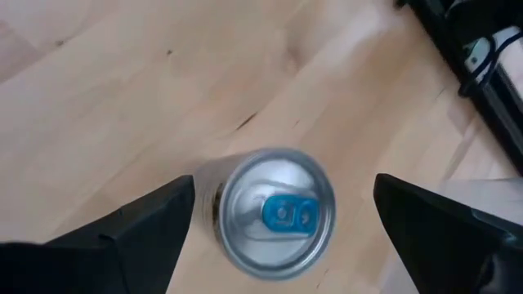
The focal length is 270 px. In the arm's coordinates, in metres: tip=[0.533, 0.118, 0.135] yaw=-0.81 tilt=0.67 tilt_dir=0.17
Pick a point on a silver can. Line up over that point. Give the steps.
Silver can: at (265, 203)
Spot straight below the gripper: (285, 190)
Error right in the image ≈ -0.010 m
Error up in the image ≈ -0.005 m
Image right, in the arm's axes = (cos(yaw), sin(yaw)) = (cos(-0.81), sin(-0.81)) = (0.689, -0.724)
Image up, in the arm's axes = (-sin(yaw), cos(yaw)) = (0.724, 0.689)
Move = error right × image right + error up × image up = -0.010 × (0.689, -0.724) + (-0.005) × (0.724, 0.689) = (-0.011, 0.004) m
New position = tip + move = (0.533, 0.118) + (-0.011, 0.004) = (0.522, 0.122) m
Distance to move = √((-0.011)² + 0.004²) = 0.012 m
Lined up before moving (within 0.02 m)? 0.012 < 0.02, so yes
